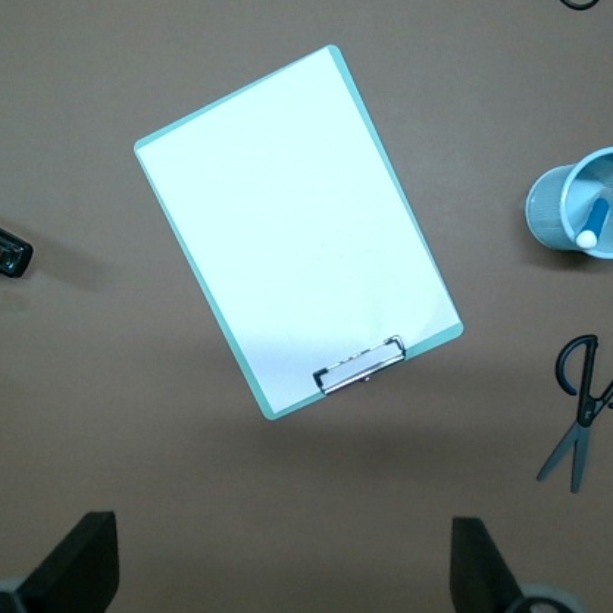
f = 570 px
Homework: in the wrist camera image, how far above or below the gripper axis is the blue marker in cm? Jog 9.1 centimetres up.
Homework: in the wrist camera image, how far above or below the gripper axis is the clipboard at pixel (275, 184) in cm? Jog 14.9 centimetres up.
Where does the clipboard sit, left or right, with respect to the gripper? left
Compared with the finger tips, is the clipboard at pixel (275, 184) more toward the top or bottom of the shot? The clipboard at pixel (275, 184) is nearer the top of the shot than the finger tips.
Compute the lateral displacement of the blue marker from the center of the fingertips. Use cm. Around 21.6 centimetres right.
